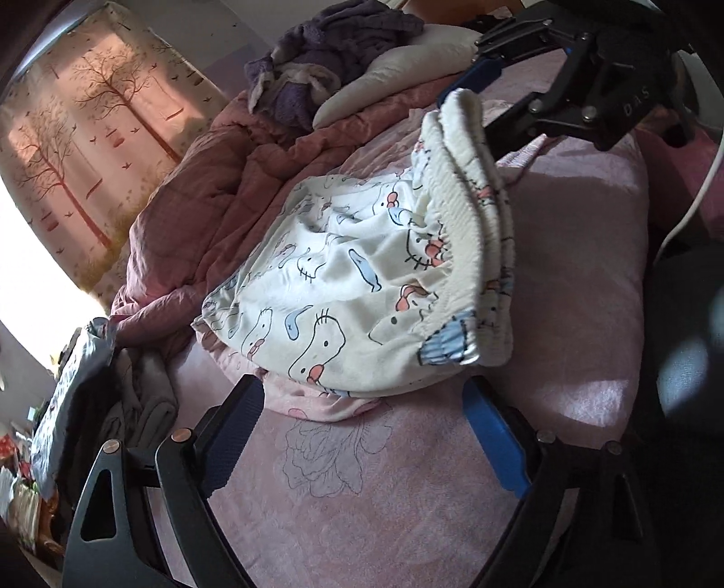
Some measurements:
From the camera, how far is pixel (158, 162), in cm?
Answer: 95 centimetres
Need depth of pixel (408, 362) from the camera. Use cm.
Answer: 10 centimetres
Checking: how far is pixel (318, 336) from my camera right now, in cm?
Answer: 15 centimetres
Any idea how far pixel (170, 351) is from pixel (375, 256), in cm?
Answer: 49 centimetres
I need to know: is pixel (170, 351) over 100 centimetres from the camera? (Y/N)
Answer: N
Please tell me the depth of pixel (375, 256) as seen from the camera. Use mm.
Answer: 144 millimetres
